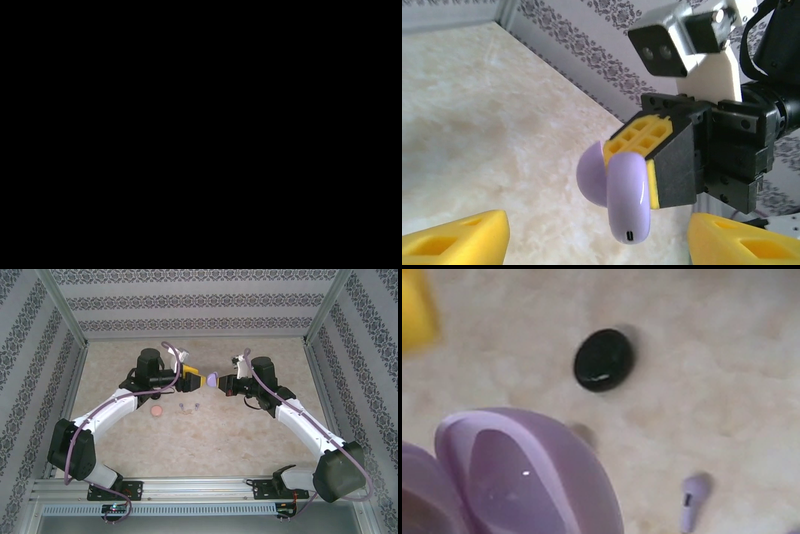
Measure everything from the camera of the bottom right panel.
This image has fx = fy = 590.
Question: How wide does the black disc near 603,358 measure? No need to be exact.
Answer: I'd put it at 5 cm.

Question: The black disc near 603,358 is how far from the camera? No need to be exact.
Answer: Estimated at 42 cm.

